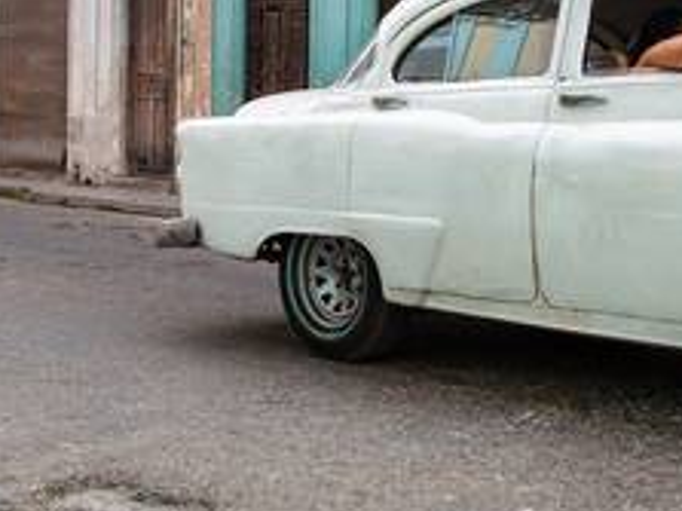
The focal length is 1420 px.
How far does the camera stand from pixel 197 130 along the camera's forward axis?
21.6 feet

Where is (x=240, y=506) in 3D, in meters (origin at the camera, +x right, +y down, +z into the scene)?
(-0.28, 0.69, 3.99)

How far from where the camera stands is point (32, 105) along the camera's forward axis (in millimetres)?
19551

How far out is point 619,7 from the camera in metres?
5.13

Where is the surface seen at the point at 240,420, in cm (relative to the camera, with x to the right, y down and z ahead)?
(-35, 57, 498)

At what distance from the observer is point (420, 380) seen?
18.5 feet

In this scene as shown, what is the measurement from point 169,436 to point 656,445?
1.58 meters

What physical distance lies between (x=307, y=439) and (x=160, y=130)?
1288cm

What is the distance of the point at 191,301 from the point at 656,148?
368 cm

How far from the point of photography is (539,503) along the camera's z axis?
13.2ft

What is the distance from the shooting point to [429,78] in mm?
5771

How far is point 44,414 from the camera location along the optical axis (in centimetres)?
507

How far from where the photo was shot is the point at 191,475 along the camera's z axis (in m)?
4.29

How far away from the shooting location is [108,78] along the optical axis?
58.3 feet

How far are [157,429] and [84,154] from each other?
1364 centimetres

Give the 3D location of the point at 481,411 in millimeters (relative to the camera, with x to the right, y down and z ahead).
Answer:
(498, 548, 5125)
